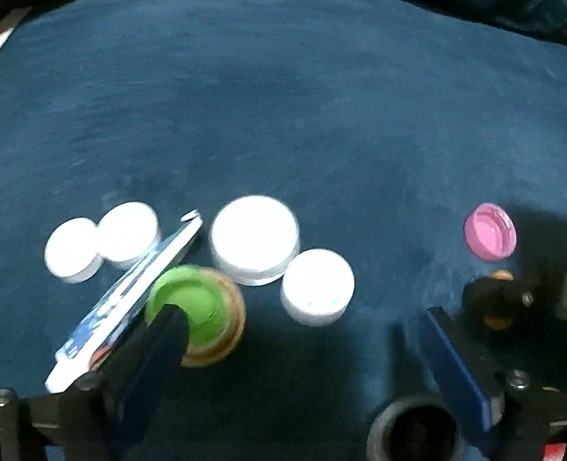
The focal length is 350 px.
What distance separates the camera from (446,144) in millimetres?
193

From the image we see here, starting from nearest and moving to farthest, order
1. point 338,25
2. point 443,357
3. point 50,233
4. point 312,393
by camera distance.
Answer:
point 443,357 < point 312,393 < point 50,233 < point 338,25

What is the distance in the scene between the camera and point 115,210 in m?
0.155

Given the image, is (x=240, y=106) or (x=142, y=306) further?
(x=240, y=106)

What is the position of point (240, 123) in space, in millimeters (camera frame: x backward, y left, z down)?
(-196, 26, -63)

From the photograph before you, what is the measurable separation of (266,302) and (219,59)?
17.8cm

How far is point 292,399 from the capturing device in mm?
127

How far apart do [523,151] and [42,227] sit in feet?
1.028

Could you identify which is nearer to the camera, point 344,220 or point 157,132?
point 344,220

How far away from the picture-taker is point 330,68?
8.79 inches

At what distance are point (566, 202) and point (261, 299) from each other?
0.209 meters

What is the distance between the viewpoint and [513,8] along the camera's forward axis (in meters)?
0.261

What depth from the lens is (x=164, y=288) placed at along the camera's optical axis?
4.91 inches

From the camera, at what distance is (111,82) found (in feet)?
0.711

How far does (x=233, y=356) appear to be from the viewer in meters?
0.135

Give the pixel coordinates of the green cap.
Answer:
(187, 303)

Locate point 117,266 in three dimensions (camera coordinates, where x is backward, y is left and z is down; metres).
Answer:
(-0.148, 0.078, 0.017)
